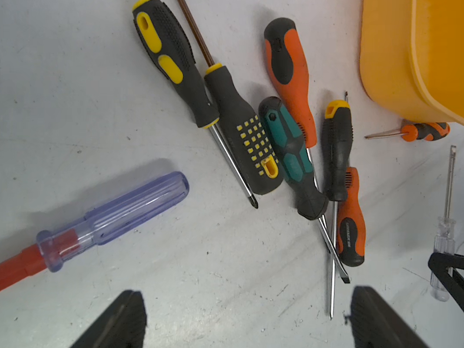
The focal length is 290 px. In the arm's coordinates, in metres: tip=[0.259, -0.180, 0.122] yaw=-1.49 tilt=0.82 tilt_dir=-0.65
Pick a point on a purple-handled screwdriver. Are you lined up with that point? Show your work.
Purple-handled screwdriver: at (124, 203)
Where the gripper would land if lowered vertically: (137, 234)
Error right in the picture ≈ -0.012 m
Error up in the picture ≈ 0.020 m
Picture right, in the arm's axes = (cos(yaw), sin(yaw)) = (cos(-1.49), sin(-1.49)) = (0.081, -0.997)
Picture up, in the arm's axes = (-sin(yaw), cos(yaw)) = (0.997, 0.081)
Move = error right × picture right + error up × picture up = -0.012 × (0.081, -0.997) + 0.020 × (0.997, 0.081) = (0.019, 0.014) m
Goal = tip + move = (0.259, -0.180) + (0.019, 0.014) = (0.278, -0.166) m
Length of the move = √(0.019² + 0.014²) = 0.024 m
Lined up (within 0.02 m)? 0.024 ≥ 0.02, so no
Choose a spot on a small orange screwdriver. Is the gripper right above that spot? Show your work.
Small orange screwdriver: at (425, 131)
Where the gripper would land if lowered vertically: (137, 234)
Error right in the picture ≈ 0.326 m
Error up in the picture ≈ 0.077 m
Picture right, in the arm's axes = (cos(yaw), sin(yaw)) = (cos(-1.49), sin(-1.49)) = (0.081, -0.997)
Picture up, in the arm's axes = (-sin(yaw), cos(yaw)) = (0.997, 0.081)
Move = error right × picture right + error up × picture up = 0.326 × (0.081, -0.997) + 0.077 × (0.997, 0.081) = (0.103, -0.319) m
Goal = tip + move = (0.259, -0.180) + (0.103, -0.319) = (0.362, -0.499) m
Length of the move = √(0.103² + (-0.319)²) = 0.335 m
Lined up (within 0.02 m)? 0.335 ≥ 0.02, so no
